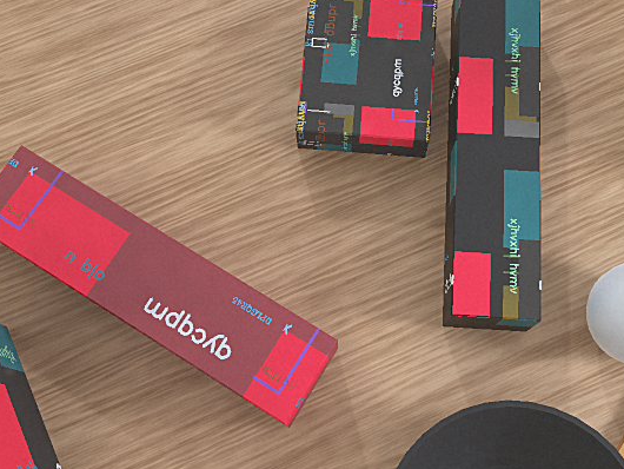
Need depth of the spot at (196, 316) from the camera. 419mm
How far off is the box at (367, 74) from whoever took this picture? 460mm
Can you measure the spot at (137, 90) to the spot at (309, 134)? 107mm
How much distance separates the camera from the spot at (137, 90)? 491mm
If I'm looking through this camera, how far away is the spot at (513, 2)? 458mm
